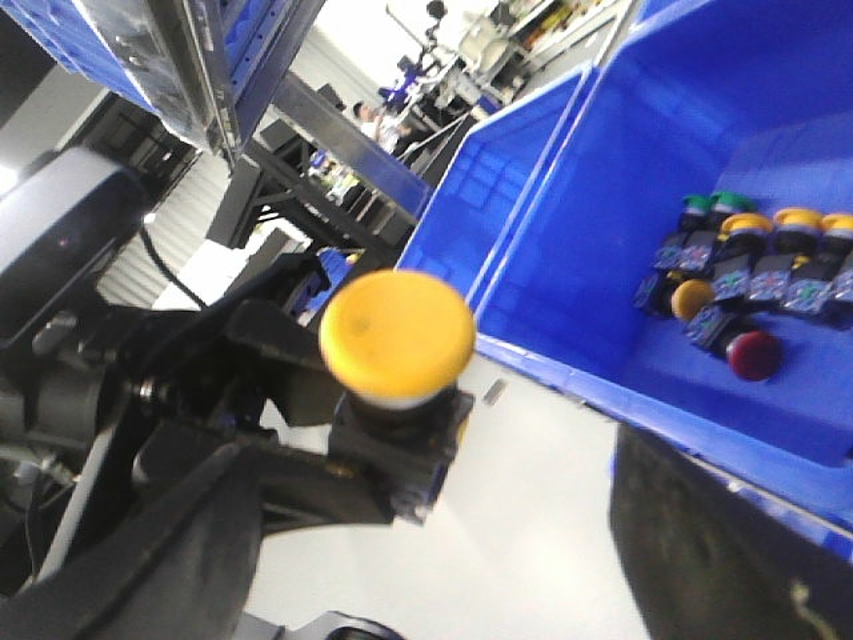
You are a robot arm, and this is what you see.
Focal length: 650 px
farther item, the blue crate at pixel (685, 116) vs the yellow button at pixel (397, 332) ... The blue crate
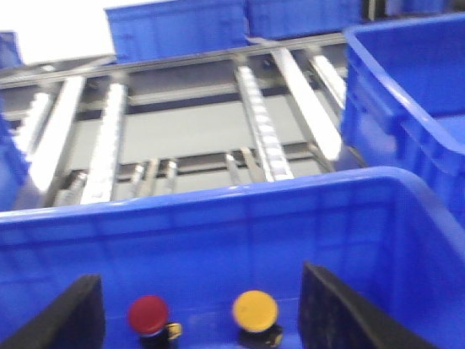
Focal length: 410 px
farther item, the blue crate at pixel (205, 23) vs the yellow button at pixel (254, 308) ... The blue crate
